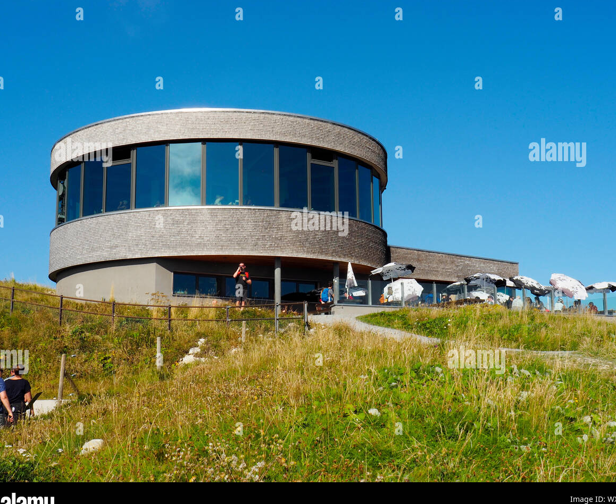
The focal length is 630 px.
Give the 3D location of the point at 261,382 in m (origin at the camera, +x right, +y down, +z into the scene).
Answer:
(-0.72, 2.05, 9.88)

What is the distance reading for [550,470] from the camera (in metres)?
6.08

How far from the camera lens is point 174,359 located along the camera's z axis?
16372 millimetres

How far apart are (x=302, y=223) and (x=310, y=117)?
4.35 metres

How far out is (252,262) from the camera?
82.7 feet

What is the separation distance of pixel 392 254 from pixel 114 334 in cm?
1541

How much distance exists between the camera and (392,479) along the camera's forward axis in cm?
624

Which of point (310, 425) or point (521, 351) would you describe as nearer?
point (310, 425)

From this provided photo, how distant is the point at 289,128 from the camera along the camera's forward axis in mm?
24698

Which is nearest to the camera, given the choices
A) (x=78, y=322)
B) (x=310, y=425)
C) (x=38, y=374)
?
(x=310, y=425)

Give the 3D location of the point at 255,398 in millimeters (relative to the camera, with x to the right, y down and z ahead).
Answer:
(-745, 2085, 8970)

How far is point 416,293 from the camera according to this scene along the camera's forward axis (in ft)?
79.0

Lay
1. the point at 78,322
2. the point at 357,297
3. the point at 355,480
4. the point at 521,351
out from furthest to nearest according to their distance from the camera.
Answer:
1. the point at 357,297
2. the point at 78,322
3. the point at 521,351
4. the point at 355,480

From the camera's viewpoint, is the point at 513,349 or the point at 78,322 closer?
the point at 513,349

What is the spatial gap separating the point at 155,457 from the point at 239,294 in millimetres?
14735

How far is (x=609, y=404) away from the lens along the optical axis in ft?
27.3

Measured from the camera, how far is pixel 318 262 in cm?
2538

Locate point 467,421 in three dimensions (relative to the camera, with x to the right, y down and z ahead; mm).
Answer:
(1873, 1997, 7362)

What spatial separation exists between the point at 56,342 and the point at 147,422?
29.8ft

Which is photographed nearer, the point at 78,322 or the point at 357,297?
the point at 78,322

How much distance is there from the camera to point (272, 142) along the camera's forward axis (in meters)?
24.6

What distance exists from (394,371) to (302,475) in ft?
11.3
